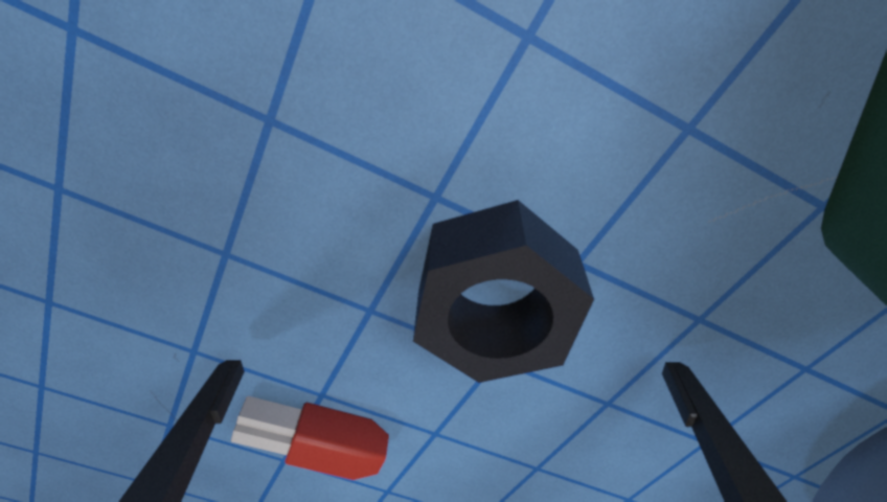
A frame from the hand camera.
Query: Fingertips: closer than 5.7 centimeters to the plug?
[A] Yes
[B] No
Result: [A] Yes
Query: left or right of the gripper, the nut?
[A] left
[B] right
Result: [B] right
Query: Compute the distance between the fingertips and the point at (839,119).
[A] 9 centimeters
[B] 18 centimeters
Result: [A] 9 centimeters
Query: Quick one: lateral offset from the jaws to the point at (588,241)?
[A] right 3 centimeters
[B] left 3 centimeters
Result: [A] right 3 centimeters
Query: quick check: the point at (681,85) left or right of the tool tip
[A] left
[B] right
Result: [B] right
